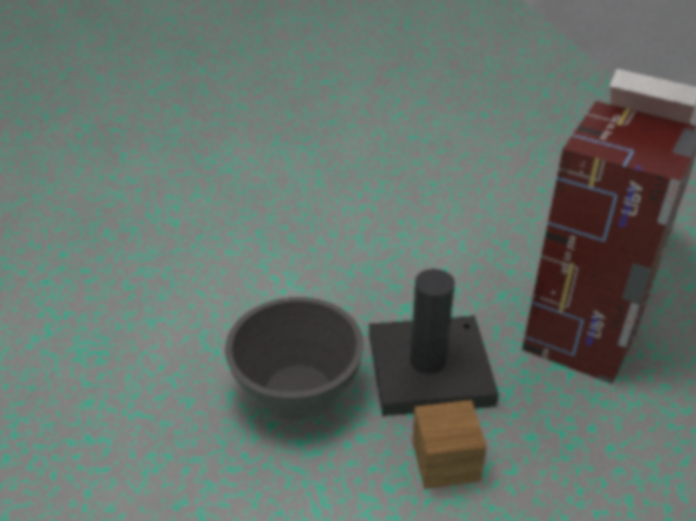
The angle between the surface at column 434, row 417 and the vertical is 90 deg.
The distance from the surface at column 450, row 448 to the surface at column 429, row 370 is 3 inches.
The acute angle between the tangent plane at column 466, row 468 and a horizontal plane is 90 deg.
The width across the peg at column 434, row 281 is 1 inch.
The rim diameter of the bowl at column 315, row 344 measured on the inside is 3 inches.
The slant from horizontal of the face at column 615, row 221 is 90 deg.
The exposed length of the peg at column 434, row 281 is 3 inches.
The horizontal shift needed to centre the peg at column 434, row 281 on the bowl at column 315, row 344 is 3 inches.
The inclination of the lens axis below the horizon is 40 deg.
